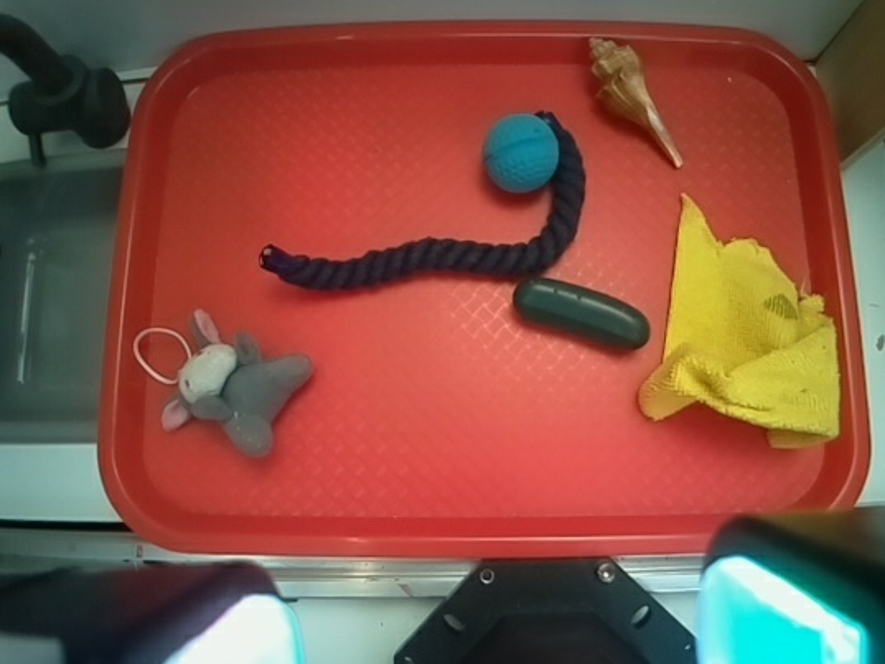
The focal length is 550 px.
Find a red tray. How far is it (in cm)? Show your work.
Position in the image: (480, 472)
Endpoints: (112, 290), (852, 290)
Apparent size = 852 - 112 = 740 px
Actual size: about 40.0 cm
Depth = focal length * actual size / apparent size = 550 * 40.0 / 740 = 29.7 cm
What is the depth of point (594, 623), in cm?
25.0
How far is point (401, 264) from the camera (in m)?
0.281
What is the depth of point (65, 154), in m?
0.305
